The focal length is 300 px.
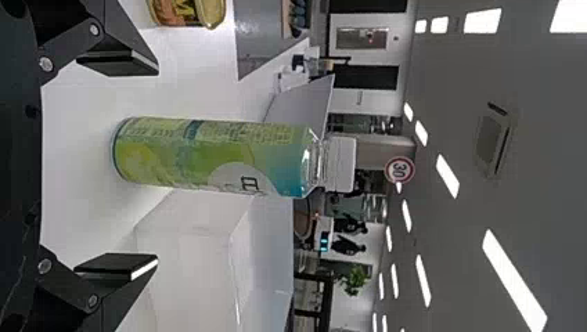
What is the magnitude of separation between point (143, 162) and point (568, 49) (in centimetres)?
357.8

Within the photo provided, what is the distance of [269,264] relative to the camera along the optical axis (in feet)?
1.92

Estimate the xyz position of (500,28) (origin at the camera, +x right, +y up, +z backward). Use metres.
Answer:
(2.625, 1.740, -3.768)

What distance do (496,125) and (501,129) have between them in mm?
136

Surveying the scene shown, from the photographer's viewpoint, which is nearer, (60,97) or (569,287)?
(60,97)

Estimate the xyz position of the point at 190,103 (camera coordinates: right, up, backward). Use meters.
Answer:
(-0.117, 0.070, -0.339)

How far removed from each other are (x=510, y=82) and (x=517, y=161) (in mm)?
953

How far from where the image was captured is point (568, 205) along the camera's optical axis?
8.117ft

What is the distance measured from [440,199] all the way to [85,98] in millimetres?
6118

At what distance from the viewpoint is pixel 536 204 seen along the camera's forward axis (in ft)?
9.38

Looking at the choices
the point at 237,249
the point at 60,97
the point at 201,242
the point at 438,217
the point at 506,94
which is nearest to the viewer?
the point at 60,97

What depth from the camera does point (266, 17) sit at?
3.56 meters

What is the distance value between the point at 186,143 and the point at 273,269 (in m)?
0.43

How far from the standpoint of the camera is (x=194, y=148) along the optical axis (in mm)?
212

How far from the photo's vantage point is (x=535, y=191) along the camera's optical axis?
2.90m

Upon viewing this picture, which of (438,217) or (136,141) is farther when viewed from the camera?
(438,217)

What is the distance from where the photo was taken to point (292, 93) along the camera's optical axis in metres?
1.08

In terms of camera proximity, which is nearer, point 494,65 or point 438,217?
point 494,65

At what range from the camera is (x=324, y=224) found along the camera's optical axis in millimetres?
7097

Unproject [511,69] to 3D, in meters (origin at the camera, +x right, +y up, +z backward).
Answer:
(2.510, 1.099, -3.421)

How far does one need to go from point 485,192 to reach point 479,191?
14.7 centimetres

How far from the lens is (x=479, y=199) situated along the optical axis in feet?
13.20

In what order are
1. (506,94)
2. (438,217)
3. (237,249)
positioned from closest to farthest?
(237,249) < (506,94) < (438,217)
